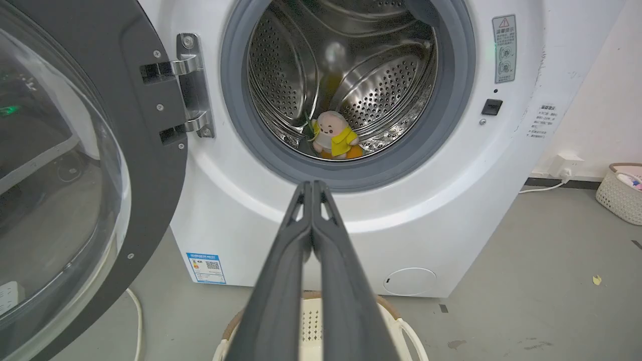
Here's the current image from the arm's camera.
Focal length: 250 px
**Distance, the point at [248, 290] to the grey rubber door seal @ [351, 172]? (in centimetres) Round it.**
39

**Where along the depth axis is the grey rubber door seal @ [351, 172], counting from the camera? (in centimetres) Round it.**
44

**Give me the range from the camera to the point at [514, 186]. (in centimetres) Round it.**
38

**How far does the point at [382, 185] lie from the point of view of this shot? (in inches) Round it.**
16

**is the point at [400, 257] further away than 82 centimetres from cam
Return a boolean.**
False

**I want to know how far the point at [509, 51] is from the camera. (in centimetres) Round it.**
30

